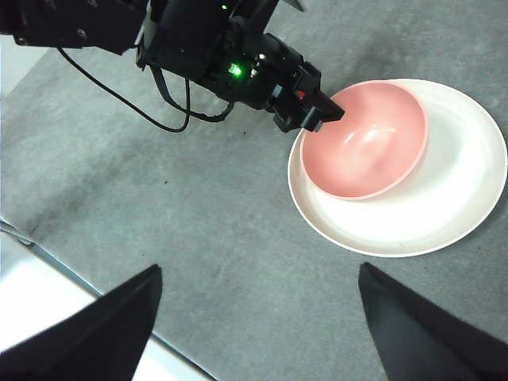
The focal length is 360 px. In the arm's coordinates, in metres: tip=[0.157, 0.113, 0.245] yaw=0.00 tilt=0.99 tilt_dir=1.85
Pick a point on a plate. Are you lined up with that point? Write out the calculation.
Plate: at (444, 199)
Spot straight below the gripper: (360, 360)
Error right in the image ≈ 0.095 m
Error up in the image ≈ 0.133 m
Image right, in the arm's axes = (cos(yaw), sin(yaw)) = (cos(0.00), sin(0.00)) = (1.000, 0.000)
Image up, in the arm's axes = (-sin(yaw), cos(yaw)) = (0.000, 1.000)
Move = error right * image right + error up * image up = 0.095 * (1.000, 0.000) + 0.133 * (0.000, 1.000) = (0.095, 0.133) m
Goal = tip + move = (0.157, 0.113) + (0.095, 0.133) = (0.252, 0.246) m
Distance to move = sqrt(0.095^2 + 0.133^2) = 0.163 m
Lined up (within 0.02 m)? 0.163 >= 0.02, so no
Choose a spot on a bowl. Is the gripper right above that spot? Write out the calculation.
Bowl: at (365, 148)
Spot straight below the gripper: (360, 360)
Error right in the image ≈ 0.035 m
Error up in the image ≈ 0.206 m
Image right, in the arm's axes = (cos(yaw), sin(yaw)) = (cos(0.00), sin(0.00)) = (1.000, 0.000)
Image up, in the arm's axes = (-sin(yaw), cos(yaw)) = (0.000, 1.000)
Move = error right * image right + error up * image up = 0.035 * (1.000, 0.000) + 0.206 * (0.000, 1.000) = (0.035, 0.206) m
Goal = tip + move = (0.157, 0.113) + (0.035, 0.206) = (0.192, 0.319) m
Distance to move = sqrt(0.035^2 + 0.206^2) = 0.209 m
Lined up (within 0.02 m)? 0.209 >= 0.02, so no
